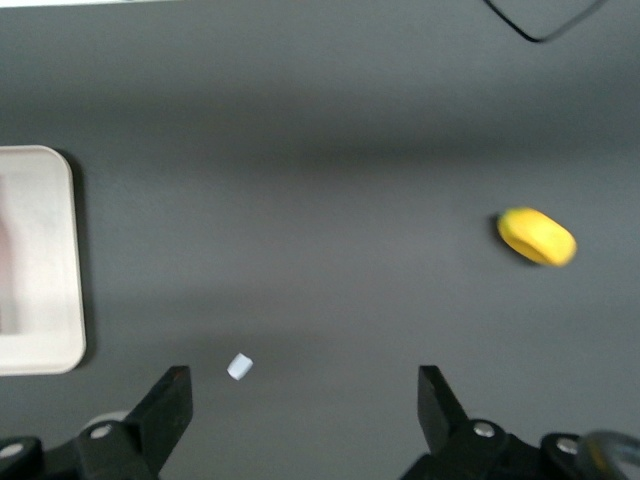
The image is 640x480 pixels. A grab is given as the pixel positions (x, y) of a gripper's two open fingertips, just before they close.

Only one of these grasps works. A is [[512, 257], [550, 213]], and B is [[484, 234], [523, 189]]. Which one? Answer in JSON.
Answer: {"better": "A", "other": "slips"}

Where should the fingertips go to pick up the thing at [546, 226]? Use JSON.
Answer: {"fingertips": [[515, 258], [548, 213]]}

